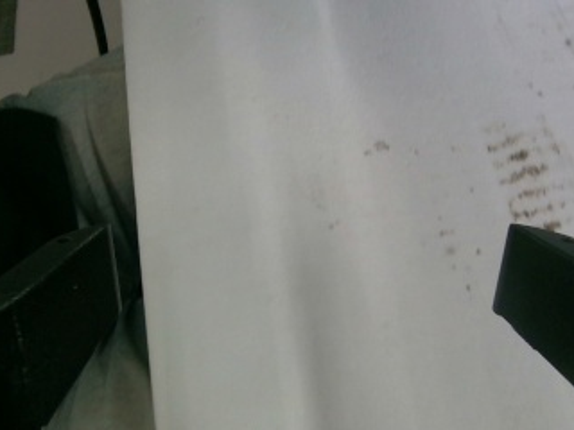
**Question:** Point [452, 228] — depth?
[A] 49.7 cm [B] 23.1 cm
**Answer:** B

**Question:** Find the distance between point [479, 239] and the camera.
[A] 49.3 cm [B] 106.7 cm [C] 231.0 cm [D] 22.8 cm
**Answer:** D

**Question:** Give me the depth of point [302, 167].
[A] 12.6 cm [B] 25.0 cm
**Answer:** B

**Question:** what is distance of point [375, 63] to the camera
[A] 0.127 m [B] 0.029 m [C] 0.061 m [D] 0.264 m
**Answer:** D

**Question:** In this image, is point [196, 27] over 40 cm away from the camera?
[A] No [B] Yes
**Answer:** A

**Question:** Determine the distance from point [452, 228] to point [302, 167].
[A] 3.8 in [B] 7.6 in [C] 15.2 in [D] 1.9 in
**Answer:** A

